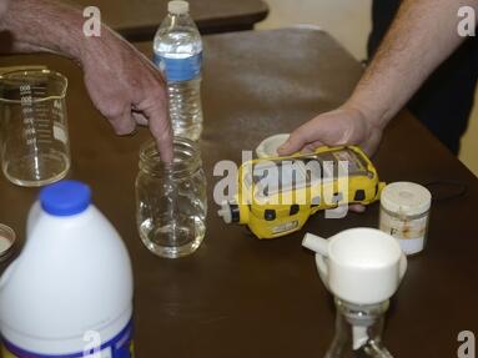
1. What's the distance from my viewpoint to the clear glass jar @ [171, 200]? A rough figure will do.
148 centimeters.
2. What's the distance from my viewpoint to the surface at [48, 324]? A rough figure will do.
109 centimeters.
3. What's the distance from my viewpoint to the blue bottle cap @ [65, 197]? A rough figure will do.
108 centimeters.
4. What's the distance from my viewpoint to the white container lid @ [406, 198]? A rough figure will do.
138 centimeters.
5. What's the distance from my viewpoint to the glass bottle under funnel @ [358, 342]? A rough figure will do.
117 centimeters.
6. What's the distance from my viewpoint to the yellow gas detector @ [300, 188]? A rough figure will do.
140 centimeters.
